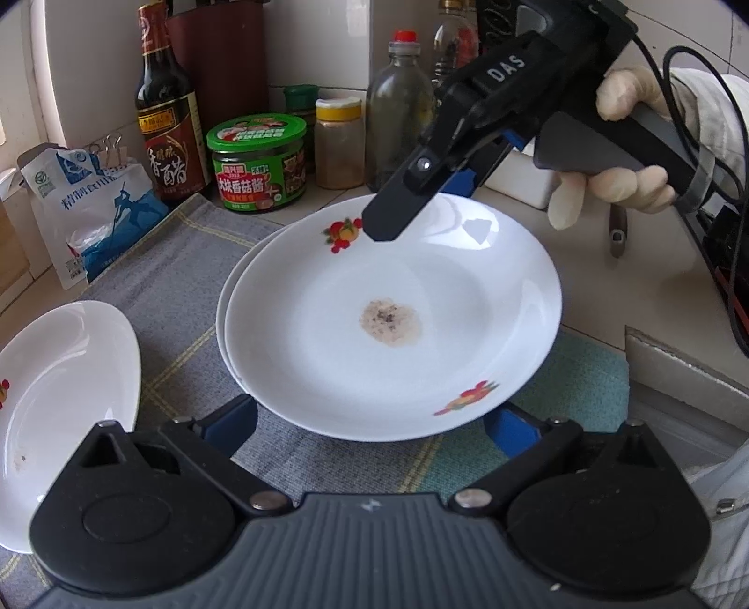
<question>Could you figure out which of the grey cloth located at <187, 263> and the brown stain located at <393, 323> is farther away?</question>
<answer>I think the grey cloth.</answer>
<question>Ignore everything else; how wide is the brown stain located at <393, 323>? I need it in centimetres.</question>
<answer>Approximately 3.7 centimetres.</answer>
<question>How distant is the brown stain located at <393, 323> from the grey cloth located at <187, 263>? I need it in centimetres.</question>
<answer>I get 18.9 centimetres.</answer>
